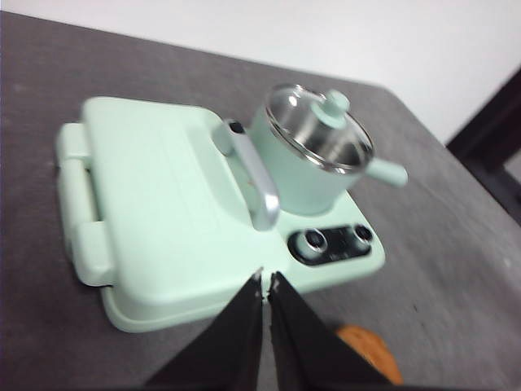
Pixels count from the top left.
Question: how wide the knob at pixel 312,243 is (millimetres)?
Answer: About 36 millimetres across.

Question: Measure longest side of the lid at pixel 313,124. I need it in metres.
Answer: Probably 0.151 metres.

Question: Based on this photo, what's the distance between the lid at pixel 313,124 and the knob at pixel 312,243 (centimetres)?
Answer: My estimate is 14.5 centimetres.

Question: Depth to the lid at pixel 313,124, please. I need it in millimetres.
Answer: About 448 millimetres.

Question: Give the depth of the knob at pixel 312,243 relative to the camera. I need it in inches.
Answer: Roughly 16.4 inches.

